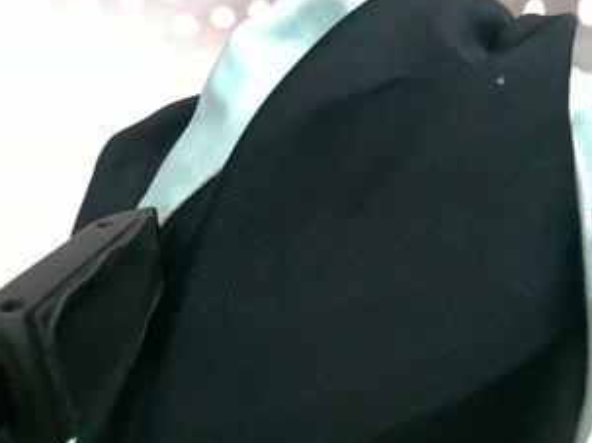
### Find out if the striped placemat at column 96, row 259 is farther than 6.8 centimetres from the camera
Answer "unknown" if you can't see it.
unknown

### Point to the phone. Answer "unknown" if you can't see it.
unknown

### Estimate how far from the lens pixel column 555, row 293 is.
About 8.1 centimetres.

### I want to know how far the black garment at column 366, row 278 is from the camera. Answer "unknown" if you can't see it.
About 8.7 centimetres.

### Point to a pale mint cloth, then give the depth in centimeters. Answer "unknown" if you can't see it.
column 249, row 65, 10.6 centimetres

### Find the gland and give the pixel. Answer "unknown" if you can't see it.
unknown

